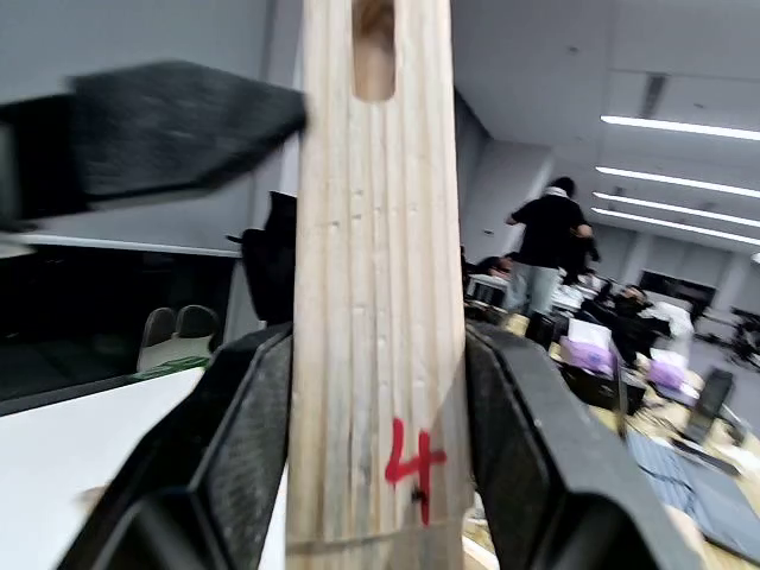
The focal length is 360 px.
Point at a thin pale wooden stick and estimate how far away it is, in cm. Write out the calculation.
Position in the image: (378, 367)
Opposite edges: (296, 285), (460, 285)
Size in the image = 460 - 296 = 164 px
True size ≈ 4.0 cm
Distance from the camera = focal length · true size / size in the image = 360 · 4.0 / 164 = 8.8 cm
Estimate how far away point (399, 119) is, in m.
0.090
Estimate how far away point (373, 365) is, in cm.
8.0
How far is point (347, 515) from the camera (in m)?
0.077
